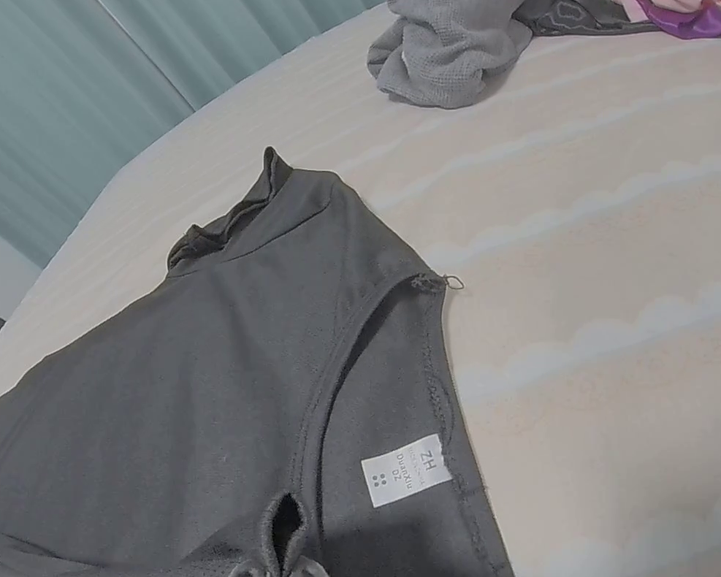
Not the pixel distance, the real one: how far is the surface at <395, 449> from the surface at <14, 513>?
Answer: 344 mm.
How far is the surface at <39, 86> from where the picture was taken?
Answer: 1288 mm.
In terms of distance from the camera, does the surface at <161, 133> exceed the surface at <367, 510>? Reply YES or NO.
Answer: YES.
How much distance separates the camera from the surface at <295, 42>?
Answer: 1330 mm.
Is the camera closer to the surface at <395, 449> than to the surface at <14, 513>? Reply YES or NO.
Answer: YES.
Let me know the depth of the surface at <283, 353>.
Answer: 199 mm.
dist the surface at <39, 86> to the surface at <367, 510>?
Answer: 2133 mm.
